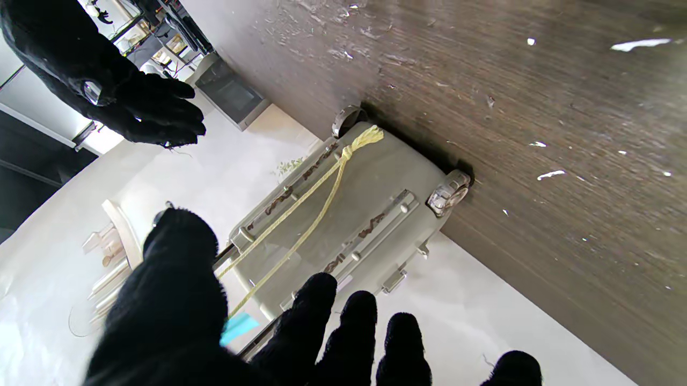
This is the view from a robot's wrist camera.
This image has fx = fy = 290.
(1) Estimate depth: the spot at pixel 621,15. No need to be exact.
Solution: 0.13 m
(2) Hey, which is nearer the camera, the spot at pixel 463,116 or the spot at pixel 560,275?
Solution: The spot at pixel 463,116
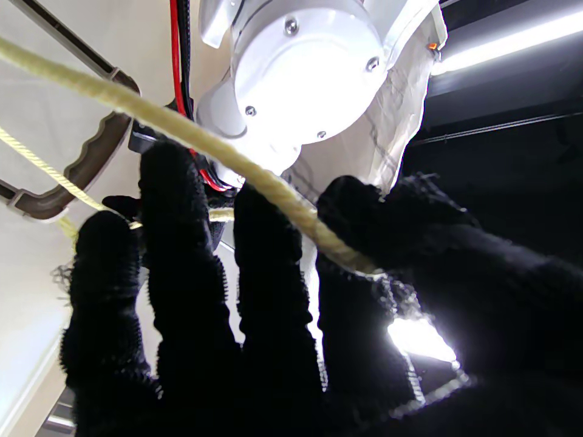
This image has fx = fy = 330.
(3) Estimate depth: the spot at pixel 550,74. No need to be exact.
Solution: 1.51 m
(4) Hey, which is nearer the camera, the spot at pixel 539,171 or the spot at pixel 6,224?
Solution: The spot at pixel 6,224
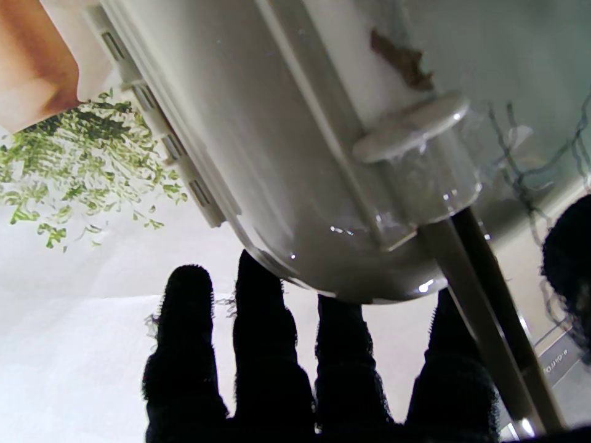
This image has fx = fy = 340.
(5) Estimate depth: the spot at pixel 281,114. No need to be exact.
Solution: 0.06 m
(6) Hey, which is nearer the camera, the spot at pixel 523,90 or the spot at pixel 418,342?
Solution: The spot at pixel 523,90
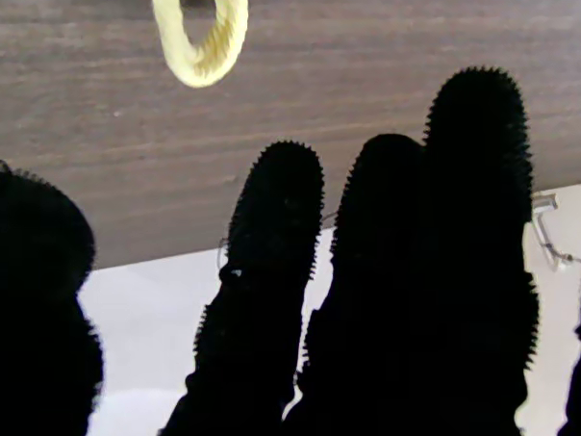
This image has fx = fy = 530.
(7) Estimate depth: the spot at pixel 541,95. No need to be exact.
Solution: 0.26 m
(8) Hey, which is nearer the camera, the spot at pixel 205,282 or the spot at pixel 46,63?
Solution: The spot at pixel 46,63
